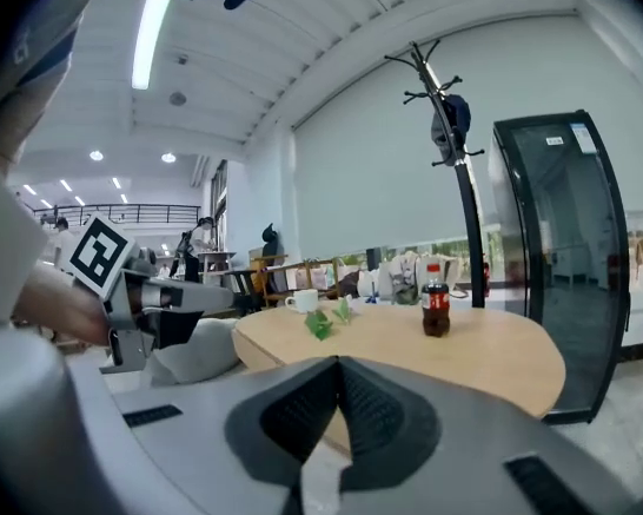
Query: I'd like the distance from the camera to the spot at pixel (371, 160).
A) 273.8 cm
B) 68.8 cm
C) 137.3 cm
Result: C) 137.3 cm
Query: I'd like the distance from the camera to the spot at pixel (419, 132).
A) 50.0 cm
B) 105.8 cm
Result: B) 105.8 cm
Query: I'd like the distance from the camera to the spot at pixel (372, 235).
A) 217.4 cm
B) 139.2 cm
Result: B) 139.2 cm
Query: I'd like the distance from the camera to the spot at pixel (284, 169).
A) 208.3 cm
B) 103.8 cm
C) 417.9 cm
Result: A) 208.3 cm
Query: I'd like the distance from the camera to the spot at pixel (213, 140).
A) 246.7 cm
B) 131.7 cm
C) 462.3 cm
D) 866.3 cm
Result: A) 246.7 cm
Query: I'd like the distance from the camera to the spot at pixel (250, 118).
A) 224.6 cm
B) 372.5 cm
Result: A) 224.6 cm
